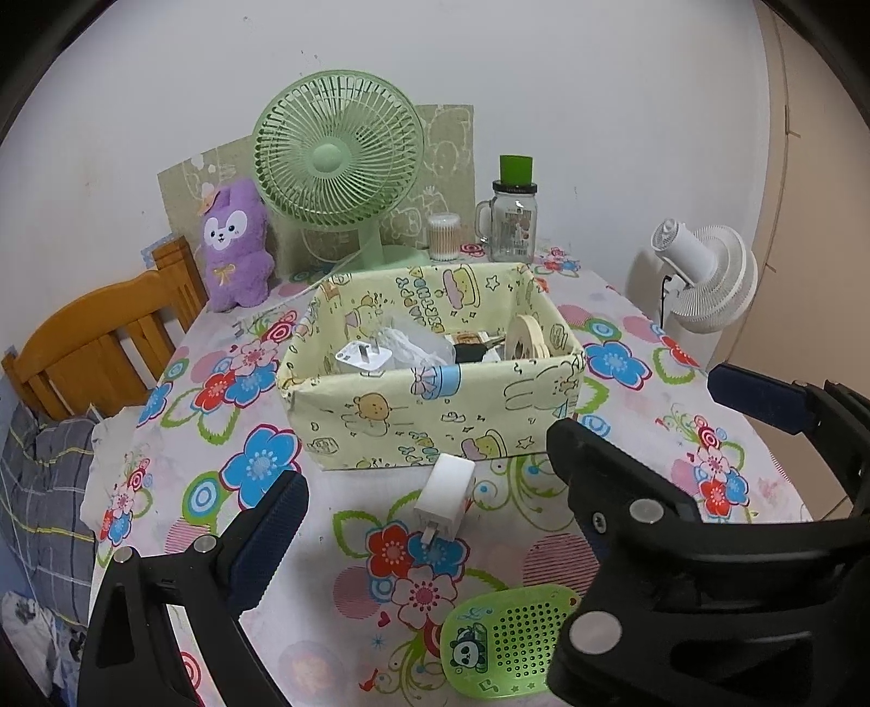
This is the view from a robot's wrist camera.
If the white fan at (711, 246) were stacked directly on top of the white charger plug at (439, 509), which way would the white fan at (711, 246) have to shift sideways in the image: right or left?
Left
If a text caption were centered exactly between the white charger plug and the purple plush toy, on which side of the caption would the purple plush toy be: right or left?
Left
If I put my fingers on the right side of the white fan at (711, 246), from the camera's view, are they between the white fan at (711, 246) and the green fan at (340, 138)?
No
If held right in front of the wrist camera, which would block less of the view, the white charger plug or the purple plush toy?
The white charger plug
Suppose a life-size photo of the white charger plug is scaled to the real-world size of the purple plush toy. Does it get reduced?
No
